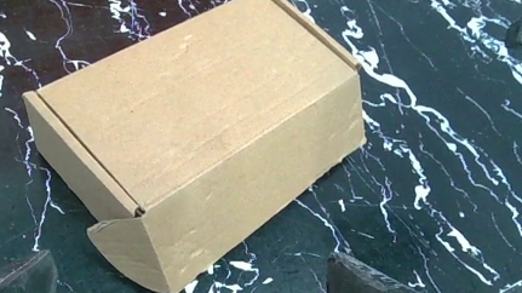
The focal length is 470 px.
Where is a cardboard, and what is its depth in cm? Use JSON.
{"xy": [190, 133], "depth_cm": 24.5}
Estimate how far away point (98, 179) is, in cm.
22.2
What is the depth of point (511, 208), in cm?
32.7
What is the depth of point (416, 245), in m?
0.297
